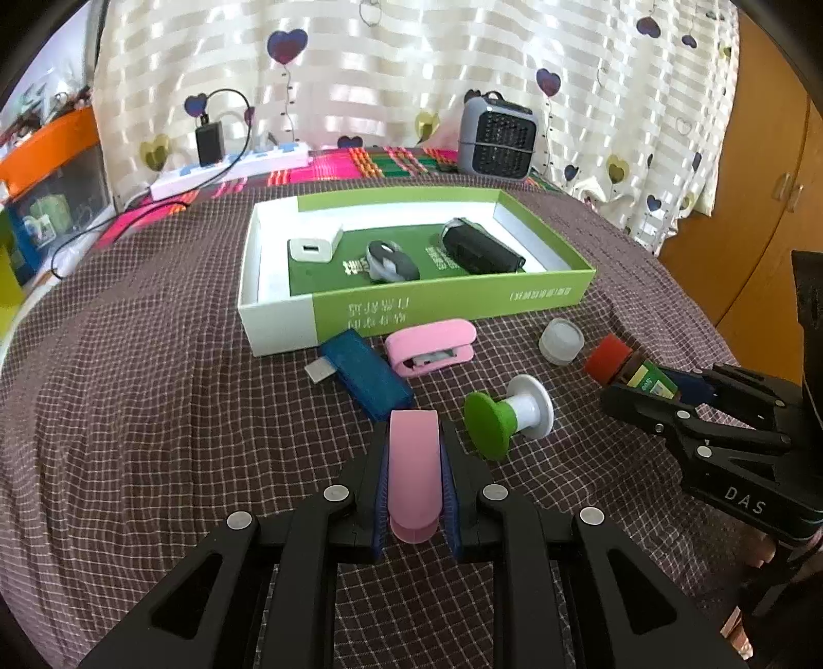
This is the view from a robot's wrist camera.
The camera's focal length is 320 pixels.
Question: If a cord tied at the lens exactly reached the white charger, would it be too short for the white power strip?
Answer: yes

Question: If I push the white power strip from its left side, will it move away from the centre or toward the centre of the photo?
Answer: toward the centre

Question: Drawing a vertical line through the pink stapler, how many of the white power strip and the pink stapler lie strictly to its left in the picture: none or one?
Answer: one

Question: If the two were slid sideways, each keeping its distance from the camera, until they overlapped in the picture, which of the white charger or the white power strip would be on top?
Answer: the white charger

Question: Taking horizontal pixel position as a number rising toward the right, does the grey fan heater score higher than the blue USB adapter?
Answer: yes

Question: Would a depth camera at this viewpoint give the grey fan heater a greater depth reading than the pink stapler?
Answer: yes

